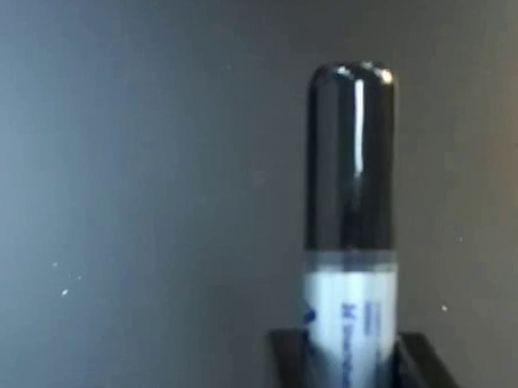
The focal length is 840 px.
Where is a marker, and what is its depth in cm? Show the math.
Position in the image: (352, 87)
Edges: (304, 293), (395, 293)
Span in pixels = 395 - 304 = 91 px
Physical span ≈ 1.8 cm
Distance = focal length · physical span / span in pixels = 840 · 1.8 / 91 = 16.6 cm
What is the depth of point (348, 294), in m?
0.160
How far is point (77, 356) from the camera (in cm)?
33.2
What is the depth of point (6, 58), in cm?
37.7
